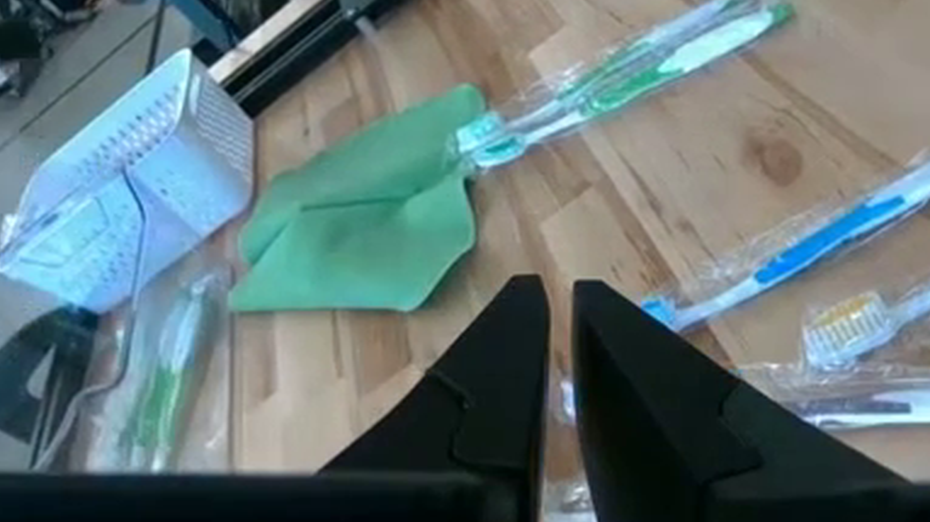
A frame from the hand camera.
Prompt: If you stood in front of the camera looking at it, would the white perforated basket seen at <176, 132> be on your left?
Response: no

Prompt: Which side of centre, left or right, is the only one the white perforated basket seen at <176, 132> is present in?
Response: left

